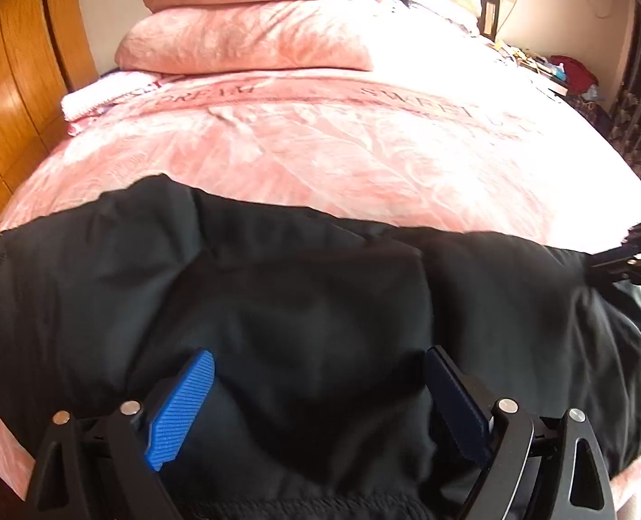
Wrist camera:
What's the spatial distance between the point at x=516, y=203 and the black pants at x=319, y=306 in meters? Tell me briefly.
=> Close to 0.252 meters.
Could you estimate how far the point at x=447, y=411 is from the camera in meters? Tell me briefly.
=> Around 0.082 meters.
If you measured straight from the point at x=522, y=235 to the pink bed at x=364, y=153 with a ruler, what would you get in meters? Tell me briefly.
=> It's about 0.177 meters.
